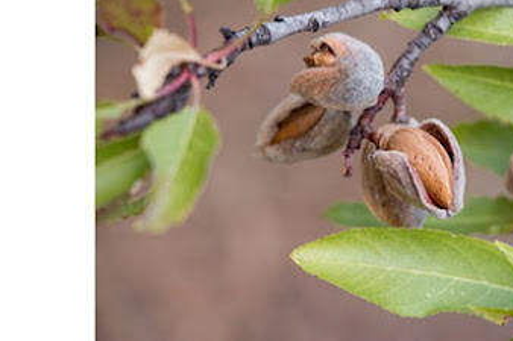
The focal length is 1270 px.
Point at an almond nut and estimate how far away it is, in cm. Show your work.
Position in the image: (425, 162)
Edge pixels: (402, 129), (453, 202)
Apparent span = sqrt((453 - 402)**2 + (202 - 129)**2) = 89 px
Real span ~ 2.7 cm
Depth = focal length * real span / apparent span = 1270 * 2.7 / 89 = 38.5 cm
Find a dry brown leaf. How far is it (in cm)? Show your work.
Position in the image: (163, 61)
Edge pixels: (135, 79), (188, 43)
Apparent span = sqrt((188 - 135)**2 + (79 - 43)**2) = 64 px
Real span ~ 1.8 cm
Depth = focal length * real span / apparent span = 1270 * 1.8 / 64 = 35.7 cm
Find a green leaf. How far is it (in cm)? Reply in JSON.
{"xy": [419, 272], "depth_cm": 42.7}
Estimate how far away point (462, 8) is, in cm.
43.6
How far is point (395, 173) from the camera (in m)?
0.388
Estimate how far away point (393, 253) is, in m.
0.422
